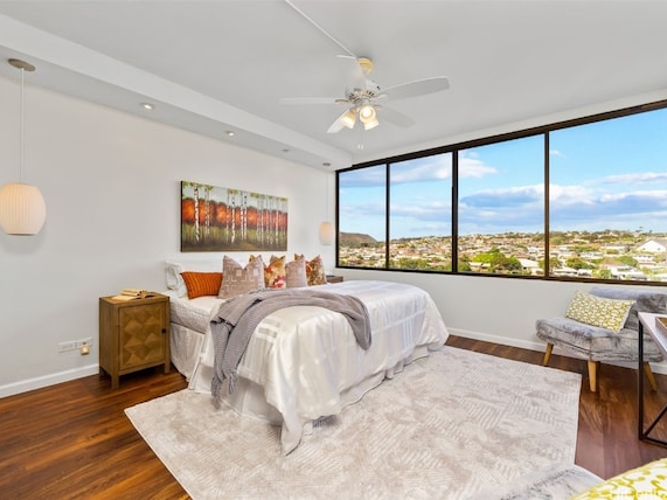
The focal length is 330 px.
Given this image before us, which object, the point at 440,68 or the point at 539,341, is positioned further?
the point at 539,341

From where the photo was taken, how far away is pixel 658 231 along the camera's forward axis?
128 inches

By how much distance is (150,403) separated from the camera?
97.2 inches

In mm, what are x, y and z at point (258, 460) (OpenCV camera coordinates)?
(-423, 1190, 1834)

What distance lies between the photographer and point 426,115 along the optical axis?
375cm

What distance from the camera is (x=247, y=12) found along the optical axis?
214 cm

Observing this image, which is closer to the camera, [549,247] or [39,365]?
[39,365]

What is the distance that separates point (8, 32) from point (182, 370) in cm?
286

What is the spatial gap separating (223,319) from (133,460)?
0.95 meters

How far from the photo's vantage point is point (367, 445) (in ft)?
6.50

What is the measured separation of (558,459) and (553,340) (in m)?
1.48

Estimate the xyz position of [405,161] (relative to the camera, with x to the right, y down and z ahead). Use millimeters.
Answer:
(1126, -1374, 5073)

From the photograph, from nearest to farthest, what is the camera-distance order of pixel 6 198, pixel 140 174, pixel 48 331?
pixel 6 198 < pixel 48 331 < pixel 140 174

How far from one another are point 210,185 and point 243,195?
46cm

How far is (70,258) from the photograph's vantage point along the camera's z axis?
289 cm

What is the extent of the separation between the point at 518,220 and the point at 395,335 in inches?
92.1

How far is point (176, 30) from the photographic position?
92.1 inches

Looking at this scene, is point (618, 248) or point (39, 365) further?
point (618, 248)

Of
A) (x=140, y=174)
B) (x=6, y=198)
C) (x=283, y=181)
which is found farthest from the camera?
(x=283, y=181)

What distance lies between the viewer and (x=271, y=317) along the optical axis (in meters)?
2.25

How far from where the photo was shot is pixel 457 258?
4.52 metres

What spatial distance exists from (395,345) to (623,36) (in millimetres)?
2937

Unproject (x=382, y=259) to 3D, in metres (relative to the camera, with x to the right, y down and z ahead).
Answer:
(0.80, 0.16, 5.33)
